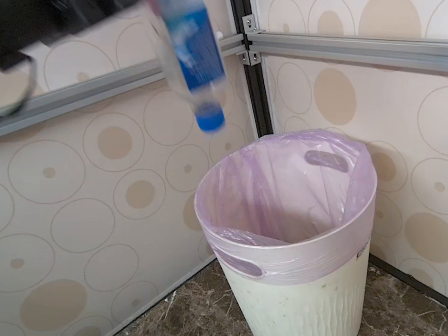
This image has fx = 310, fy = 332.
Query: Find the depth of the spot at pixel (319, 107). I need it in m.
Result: 0.634 m
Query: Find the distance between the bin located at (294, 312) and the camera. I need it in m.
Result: 0.396 m
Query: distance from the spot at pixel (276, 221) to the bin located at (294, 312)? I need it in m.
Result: 0.234 m
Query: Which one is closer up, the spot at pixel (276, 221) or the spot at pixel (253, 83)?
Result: the spot at pixel (276, 221)
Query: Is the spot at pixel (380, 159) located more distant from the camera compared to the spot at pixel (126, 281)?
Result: no
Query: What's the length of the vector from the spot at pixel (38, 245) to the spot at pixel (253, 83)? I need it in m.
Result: 0.516 m
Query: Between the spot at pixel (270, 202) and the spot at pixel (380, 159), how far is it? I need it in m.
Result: 0.226 m
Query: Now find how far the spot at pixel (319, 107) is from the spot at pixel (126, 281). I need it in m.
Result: 0.551 m
